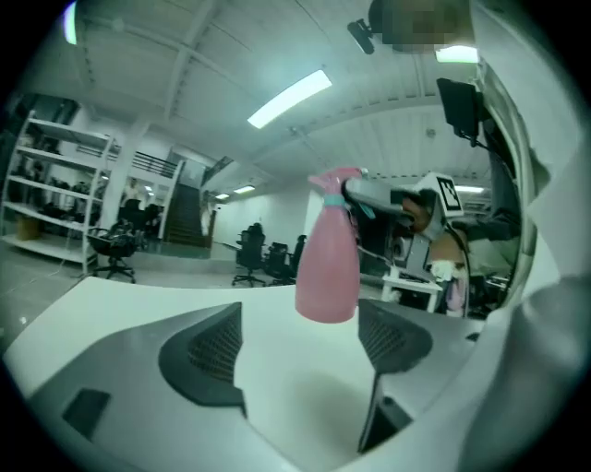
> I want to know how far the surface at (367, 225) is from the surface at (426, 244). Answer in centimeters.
9.5 cm
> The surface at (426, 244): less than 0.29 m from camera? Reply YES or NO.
YES
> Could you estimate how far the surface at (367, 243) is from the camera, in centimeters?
21.8 cm
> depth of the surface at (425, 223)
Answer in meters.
0.153 m
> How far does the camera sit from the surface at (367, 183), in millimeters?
159 mm
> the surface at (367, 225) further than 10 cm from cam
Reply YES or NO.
YES
